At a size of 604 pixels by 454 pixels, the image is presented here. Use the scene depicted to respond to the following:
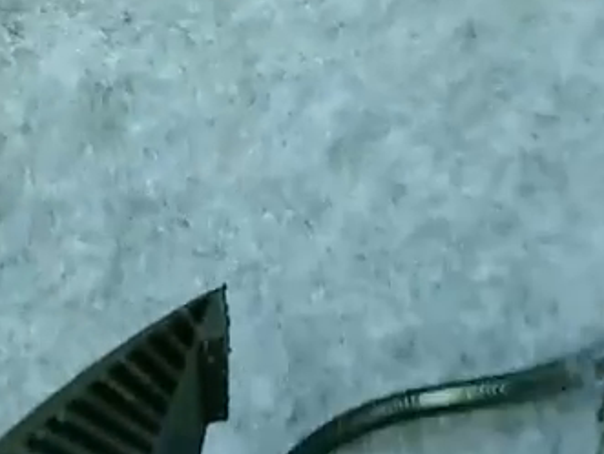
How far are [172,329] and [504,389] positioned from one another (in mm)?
74

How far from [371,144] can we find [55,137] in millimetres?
66

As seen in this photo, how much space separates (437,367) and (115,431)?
83 mm

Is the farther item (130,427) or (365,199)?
(365,199)

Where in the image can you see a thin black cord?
[376, 414]

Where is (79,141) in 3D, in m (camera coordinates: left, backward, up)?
(0.046, -0.170, 0.018)

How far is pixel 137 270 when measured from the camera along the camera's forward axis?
0.573ft

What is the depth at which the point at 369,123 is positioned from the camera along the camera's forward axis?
0.158 m

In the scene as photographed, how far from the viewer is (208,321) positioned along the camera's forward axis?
124 millimetres

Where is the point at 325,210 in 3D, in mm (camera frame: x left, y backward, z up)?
(-5, -163, 3)

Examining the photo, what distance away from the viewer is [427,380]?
0.167 metres

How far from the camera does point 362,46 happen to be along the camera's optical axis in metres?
0.154

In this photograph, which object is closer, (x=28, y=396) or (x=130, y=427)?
(x=130, y=427)

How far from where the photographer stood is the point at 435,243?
160mm

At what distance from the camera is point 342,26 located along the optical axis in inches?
6.08

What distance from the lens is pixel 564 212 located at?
154 millimetres

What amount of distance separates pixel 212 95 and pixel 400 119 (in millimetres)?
37
